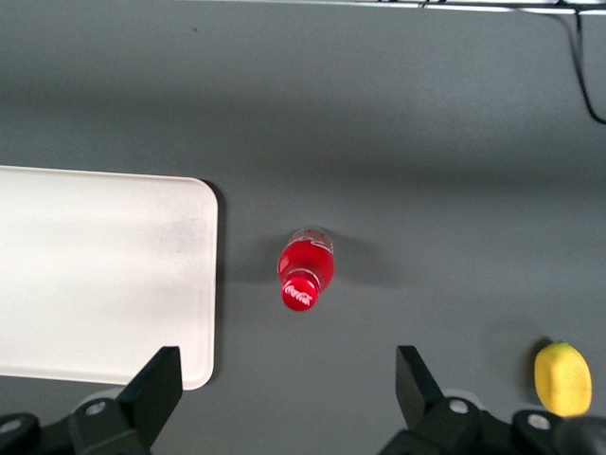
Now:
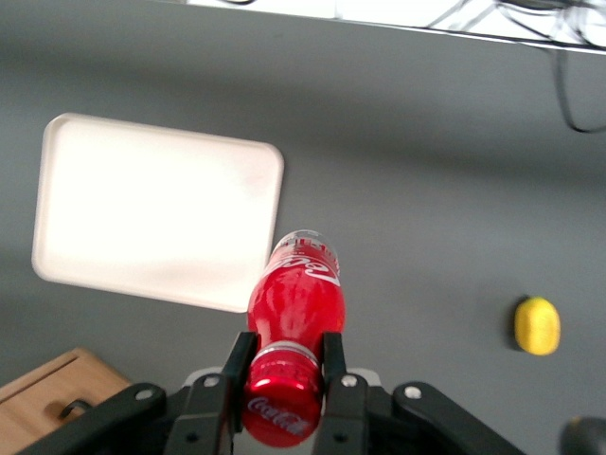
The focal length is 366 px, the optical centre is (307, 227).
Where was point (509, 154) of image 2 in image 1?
[515, 163]
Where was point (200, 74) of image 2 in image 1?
[95, 91]
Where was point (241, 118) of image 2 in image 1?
[158, 145]
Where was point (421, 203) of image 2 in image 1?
[405, 236]
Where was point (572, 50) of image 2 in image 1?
[589, 14]
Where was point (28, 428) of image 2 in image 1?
out of view
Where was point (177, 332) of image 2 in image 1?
hidden
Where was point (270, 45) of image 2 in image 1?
[184, 44]
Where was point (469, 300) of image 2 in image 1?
[473, 351]
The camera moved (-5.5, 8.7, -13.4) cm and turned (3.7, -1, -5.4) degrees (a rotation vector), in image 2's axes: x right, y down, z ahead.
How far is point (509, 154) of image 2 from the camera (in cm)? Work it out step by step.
In image 1: (515, 163)
Lens distortion: small
Without the rotation = (515, 163) rotated by (-3.7, 1, 5.4) degrees = (526, 207)
Disparity in y = 207 - 154 = 53 px
Pixels from centre = 207 - 227 = -20 px
Depth = (focal length · move down - pixels from centre · move ahead) / disparity = (366 · 8.7 - (-20) · (-13.4)) / 53 = (3184.2 - 268) / 53 = 2916.2 / 53 = 55.0 cm
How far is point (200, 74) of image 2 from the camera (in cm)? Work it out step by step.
In image 1: (95, 91)
Lens distortion: small
Without the rotation = (95, 91) rotated by (-3.7, 1, 5.4) degrees = (120, 100)
Disparity in x = 120 - 200 = -80 px
Pixels from centre = 120 - 307 = -187 px
Depth = (focal length · move right - pixels from centre · move ahead) / disparity = (366 · (-5.5) - (-187) · (-13.4)) / (-80) = (-2013 - 2505.8) / (-80) = -4518.8 / (-80) = 56.5 cm
